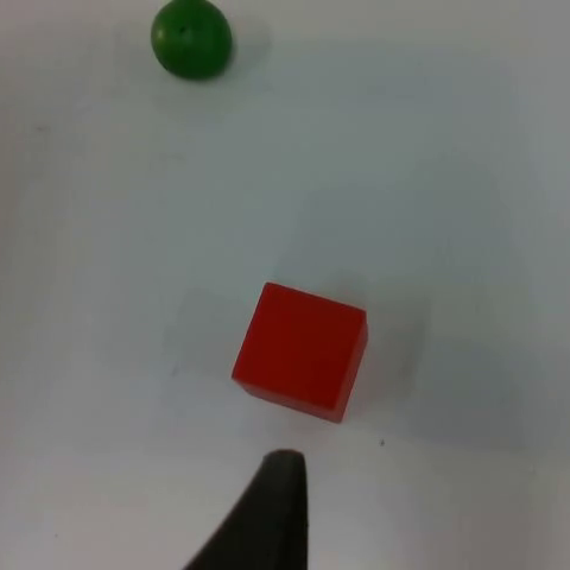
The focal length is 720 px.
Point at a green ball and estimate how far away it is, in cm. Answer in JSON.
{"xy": [190, 37], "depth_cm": 40.5}
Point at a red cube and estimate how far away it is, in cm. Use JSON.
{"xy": [301, 352], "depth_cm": 32.5}
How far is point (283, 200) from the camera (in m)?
0.41
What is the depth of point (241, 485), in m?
0.36
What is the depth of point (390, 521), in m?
0.35
